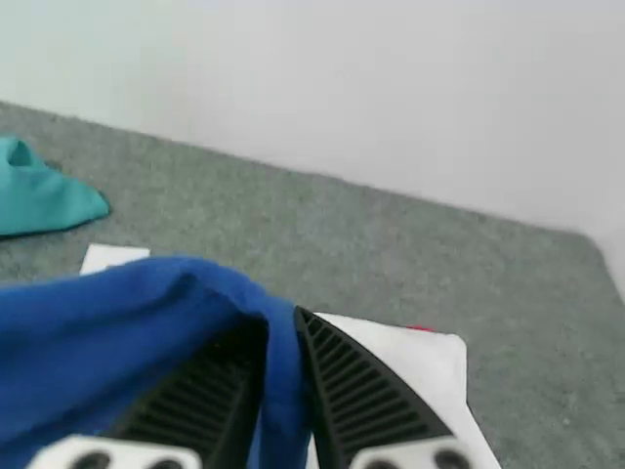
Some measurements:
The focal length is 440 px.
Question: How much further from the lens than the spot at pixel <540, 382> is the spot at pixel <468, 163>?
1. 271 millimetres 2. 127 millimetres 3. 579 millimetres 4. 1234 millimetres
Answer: 2

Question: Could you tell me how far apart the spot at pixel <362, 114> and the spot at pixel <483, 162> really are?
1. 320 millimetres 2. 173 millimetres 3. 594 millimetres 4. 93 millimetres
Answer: 2

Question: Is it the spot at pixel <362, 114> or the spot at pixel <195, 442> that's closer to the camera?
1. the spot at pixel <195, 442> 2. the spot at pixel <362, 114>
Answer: 1

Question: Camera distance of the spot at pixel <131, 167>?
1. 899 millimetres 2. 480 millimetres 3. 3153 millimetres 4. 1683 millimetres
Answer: 2

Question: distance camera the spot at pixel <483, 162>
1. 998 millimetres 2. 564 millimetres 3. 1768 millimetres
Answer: 2

